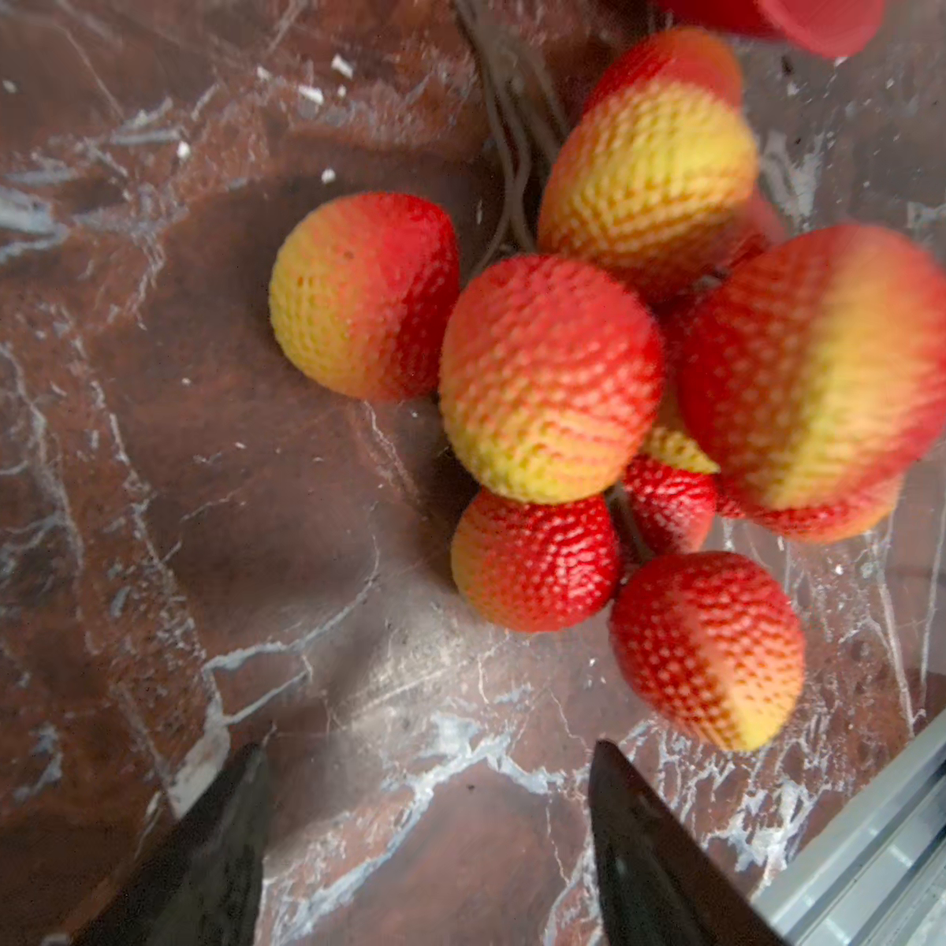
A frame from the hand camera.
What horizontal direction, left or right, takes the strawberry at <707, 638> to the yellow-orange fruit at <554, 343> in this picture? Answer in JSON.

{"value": "left"}

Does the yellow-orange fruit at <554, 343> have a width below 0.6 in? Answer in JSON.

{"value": false}

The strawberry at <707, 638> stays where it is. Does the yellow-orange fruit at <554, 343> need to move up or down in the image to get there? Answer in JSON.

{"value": "down"}

